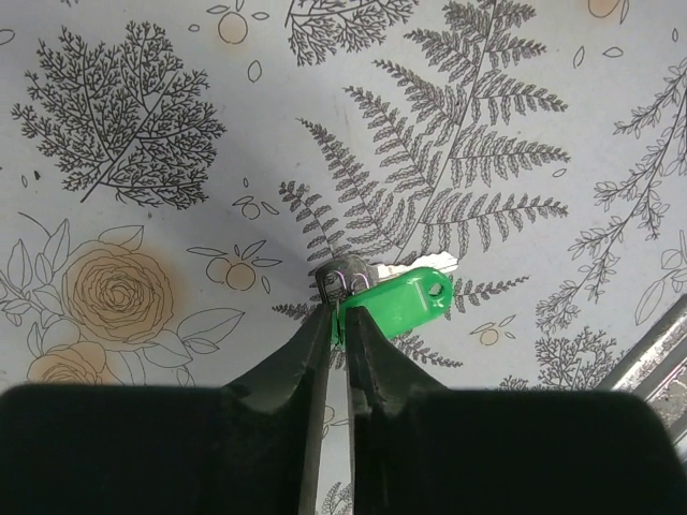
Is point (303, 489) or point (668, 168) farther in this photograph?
point (668, 168)

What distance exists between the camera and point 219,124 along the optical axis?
0.136 metres

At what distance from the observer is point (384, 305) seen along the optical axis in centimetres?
15.2

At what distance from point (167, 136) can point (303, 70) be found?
0.049 metres

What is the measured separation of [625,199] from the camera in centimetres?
15.6

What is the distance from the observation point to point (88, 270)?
14.6 centimetres

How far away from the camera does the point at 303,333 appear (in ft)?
0.373

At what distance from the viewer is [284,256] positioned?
151mm

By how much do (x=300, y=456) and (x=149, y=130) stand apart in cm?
11.3

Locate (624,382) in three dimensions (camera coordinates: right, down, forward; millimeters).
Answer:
(121, 52, 179)

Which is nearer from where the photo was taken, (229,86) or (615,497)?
(615,497)

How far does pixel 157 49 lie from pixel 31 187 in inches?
2.43

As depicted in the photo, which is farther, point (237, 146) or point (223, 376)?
point (223, 376)

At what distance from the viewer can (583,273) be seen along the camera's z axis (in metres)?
0.163

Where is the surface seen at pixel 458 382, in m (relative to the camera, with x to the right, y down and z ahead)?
(0.046, 0.049, 0.171)

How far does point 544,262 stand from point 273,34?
0.415 feet

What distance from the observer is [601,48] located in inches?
5.54

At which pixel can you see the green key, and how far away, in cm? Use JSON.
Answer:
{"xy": [399, 300], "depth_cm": 15.2}
